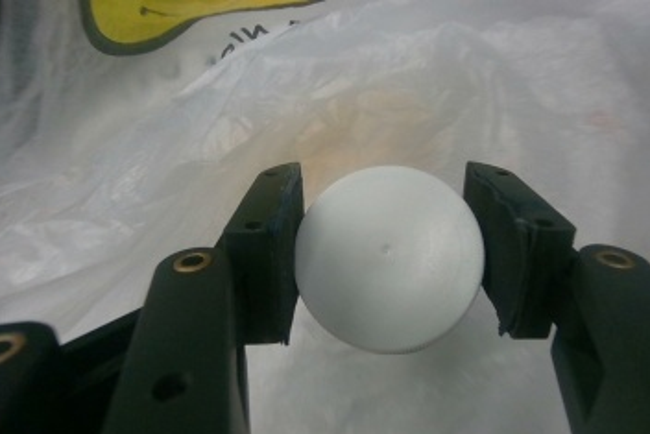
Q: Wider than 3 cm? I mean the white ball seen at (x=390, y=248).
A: Yes.
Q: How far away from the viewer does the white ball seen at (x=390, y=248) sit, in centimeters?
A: Around 9.3 cm.
